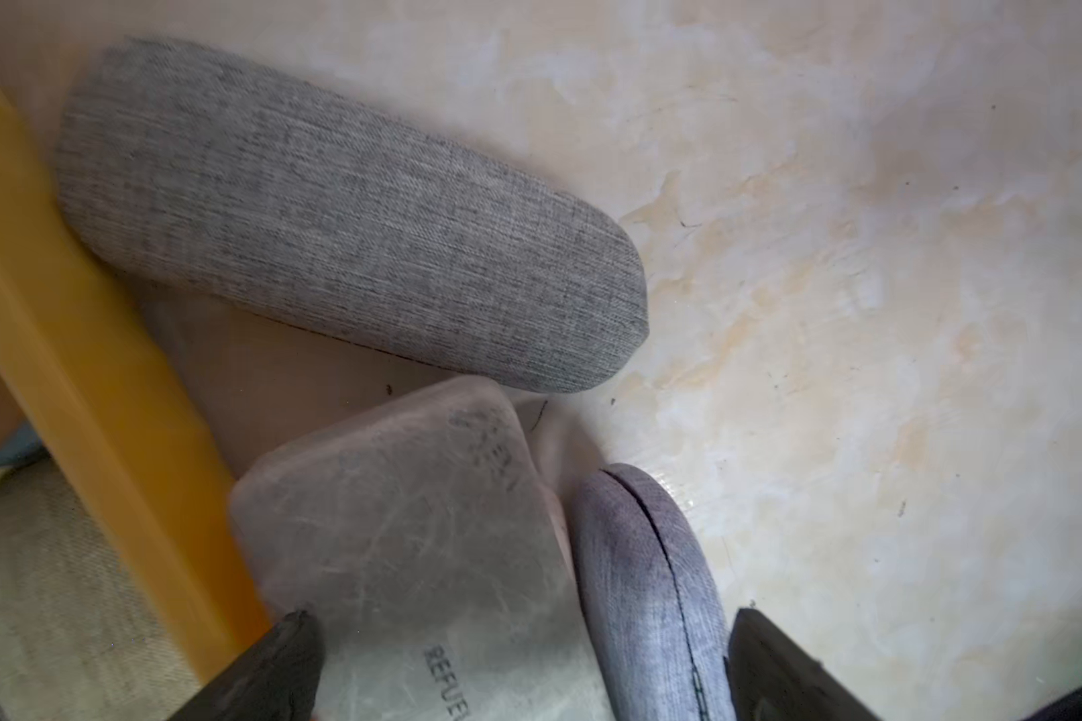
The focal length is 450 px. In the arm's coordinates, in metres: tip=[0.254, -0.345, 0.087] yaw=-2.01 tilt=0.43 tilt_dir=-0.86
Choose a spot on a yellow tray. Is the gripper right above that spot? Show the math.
Yellow tray: at (39, 278)
Spot straight below the gripper: (504, 611)
Offset right in the picture ≈ -0.092 m
Offset up in the picture ≈ 0.072 m
Picture right, in the arm's axes = (cos(yaw), sin(yaw)) = (cos(-2.01), sin(-2.01)) = (-0.425, -0.905)
Picture up, in the arm's axes = (-sin(yaw), cos(yaw)) = (0.905, -0.425)
Move = offset right * picture right + offset up * picture up = -0.092 * (-0.425, -0.905) + 0.072 * (0.905, -0.425) = (0.104, 0.053) m
Goal = tip + move = (0.254, -0.345) + (0.104, 0.053) = (0.358, -0.292) m
Distance to move = sqrt(0.104^2 + 0.053^2) = 0.117 m
Lined up (within 0.02 m)? 0.117 >= 0.02, so no
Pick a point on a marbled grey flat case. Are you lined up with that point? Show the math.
Marbled grey flat case: at (424, 572)
Spot straight below the gripper: (504, 611)
Offset right in the picture ≈ -0.019 m
Offset up in the picture ≈ 0.011 m
Picture right, in the arm's axes = (cos(yaw), sin(yaw)) = (cos(-2.01), sin(-2.01)) = (-0.425, -0.905)
Picture up, in the arm's axes = (-sin(yaw), cos(yaw)) = (0.905, -0.425)
Move = offset right * picture right + offset up * picture up = -0.019 * (-0.425, -0.905) + 0.011 * (0.905, -0.425) = (0.018, 0.013) m
Goal = tip + move = (0.254, -0.345) + (0.018, 0.013) = (0.272, -0.332) m
Distance to move = sqrt(0.018^2 + 0.013^2) = 0.022 m
Lined up (within 0.02 m)? 0.022 >= 0.02, so no
